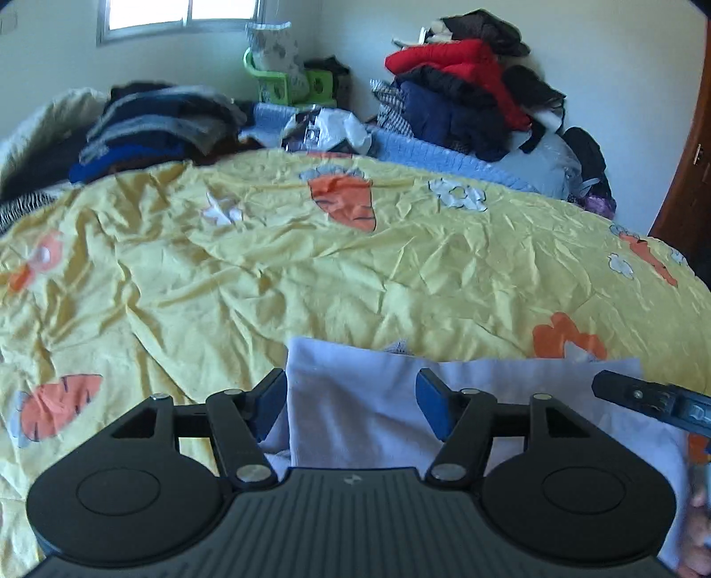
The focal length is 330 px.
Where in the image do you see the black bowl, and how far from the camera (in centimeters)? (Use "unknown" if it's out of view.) unknown
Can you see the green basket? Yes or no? yes
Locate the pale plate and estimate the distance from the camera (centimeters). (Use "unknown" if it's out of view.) unknown
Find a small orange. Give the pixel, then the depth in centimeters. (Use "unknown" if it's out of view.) unknown
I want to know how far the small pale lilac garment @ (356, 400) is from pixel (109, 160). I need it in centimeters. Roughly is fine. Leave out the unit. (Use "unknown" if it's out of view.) 52
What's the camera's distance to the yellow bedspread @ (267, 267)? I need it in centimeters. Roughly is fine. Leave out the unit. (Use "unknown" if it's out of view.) 28
